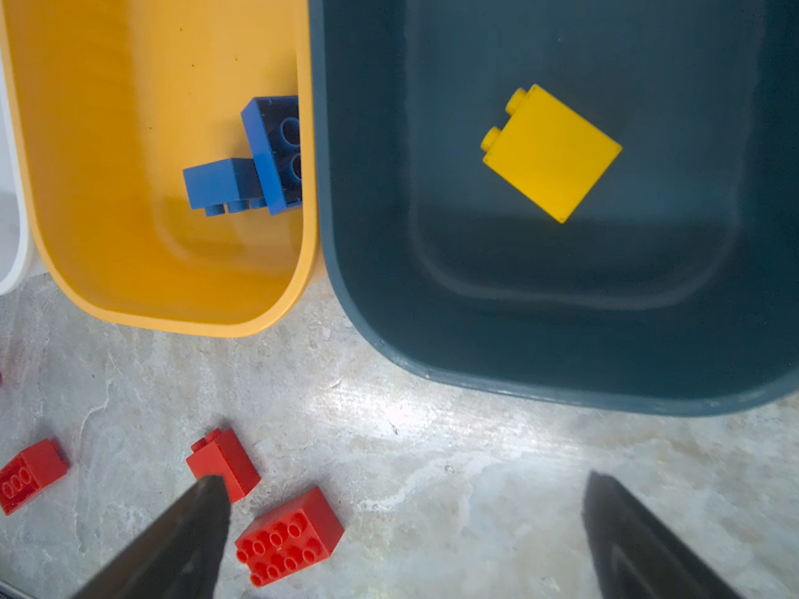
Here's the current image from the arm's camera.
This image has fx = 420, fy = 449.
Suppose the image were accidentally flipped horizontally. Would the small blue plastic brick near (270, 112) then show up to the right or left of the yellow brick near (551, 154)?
Right
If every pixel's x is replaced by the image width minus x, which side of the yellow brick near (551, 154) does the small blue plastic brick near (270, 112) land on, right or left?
Right
